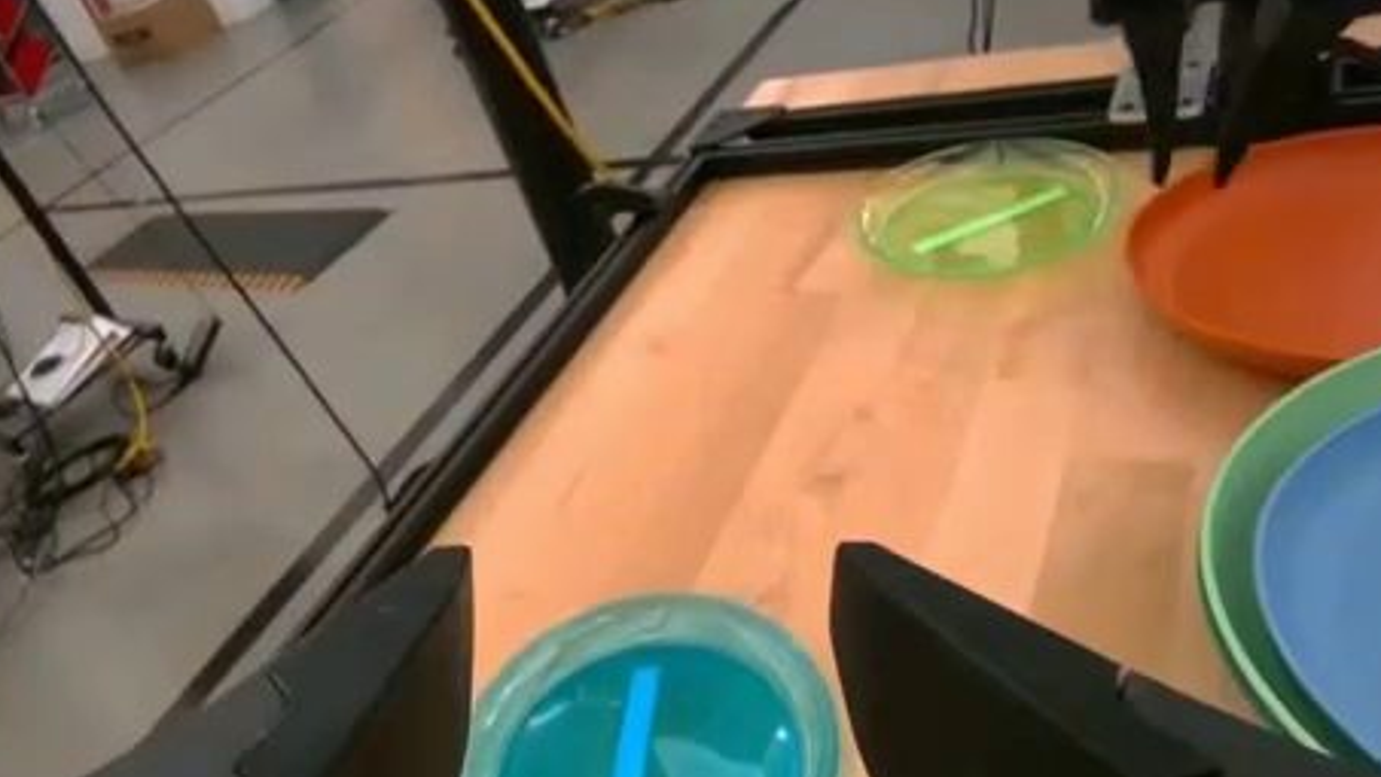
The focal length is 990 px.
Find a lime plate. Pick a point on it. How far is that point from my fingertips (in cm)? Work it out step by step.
Where the fingertips would meet: pixel (648, 603), depth ~ 11.0 cm
Lime plate: pixel (983, 208), depth ~ 60.2 cm
Forward = object depth - fingertip depth = 60.2 - 11.0 = 49.2 cm
Right of the fingertips ~ 25.1 cm
Down from the fingertips ~ -15.5 cm
Straight-line distance = sqrt(forward**2 + right**2 + down**2) = sqrt(49.2**2 + 25.1**2 + (-15.5)**2) = 57.4 cm
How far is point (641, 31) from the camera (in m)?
3.840
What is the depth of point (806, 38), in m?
3.230
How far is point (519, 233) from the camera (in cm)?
286.3
